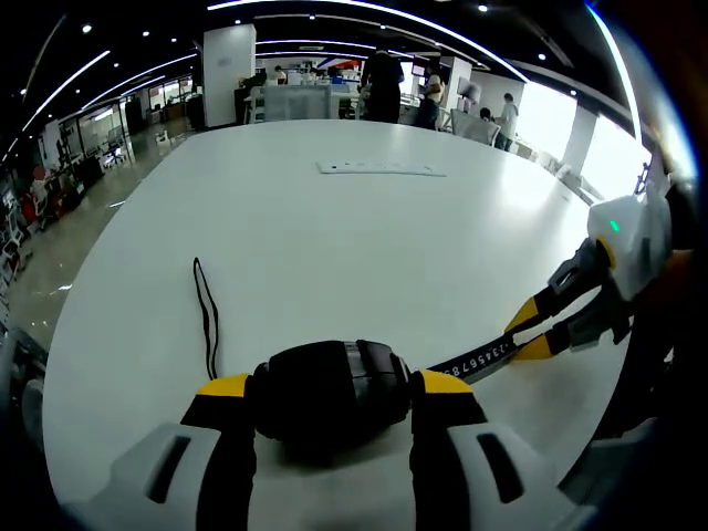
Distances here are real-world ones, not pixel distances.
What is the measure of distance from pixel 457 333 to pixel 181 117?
6.168m

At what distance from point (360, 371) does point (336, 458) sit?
9.4 centimetres

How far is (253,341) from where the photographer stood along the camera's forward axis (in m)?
0.178

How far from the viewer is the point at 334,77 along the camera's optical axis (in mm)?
4091

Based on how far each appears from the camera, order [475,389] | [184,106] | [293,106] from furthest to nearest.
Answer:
[184,106], [293,106], [475,389]

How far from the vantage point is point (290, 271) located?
235 mm

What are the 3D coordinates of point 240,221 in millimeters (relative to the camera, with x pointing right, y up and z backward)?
(-135, 63, -287)

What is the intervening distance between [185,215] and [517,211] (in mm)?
661

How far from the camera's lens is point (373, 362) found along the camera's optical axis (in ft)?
0.305

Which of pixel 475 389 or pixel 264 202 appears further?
pixel 264 202

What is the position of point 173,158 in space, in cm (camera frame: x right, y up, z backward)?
(-49.5, 32.3, -49.5)

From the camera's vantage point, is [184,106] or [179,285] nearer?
[179,285]

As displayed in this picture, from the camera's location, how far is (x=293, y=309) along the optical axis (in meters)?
0.204

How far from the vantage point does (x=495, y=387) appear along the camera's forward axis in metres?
0.157

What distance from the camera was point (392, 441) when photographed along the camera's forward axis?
0.428ft

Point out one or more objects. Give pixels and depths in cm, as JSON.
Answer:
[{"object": "black tape measure", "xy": [322, 408], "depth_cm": 7.8}, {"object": "white table", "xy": [354, 245], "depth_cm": 27.2}, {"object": "strap", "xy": [207, 315], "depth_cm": 18.2}]

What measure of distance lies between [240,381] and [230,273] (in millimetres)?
158

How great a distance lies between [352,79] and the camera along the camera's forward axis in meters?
4.222
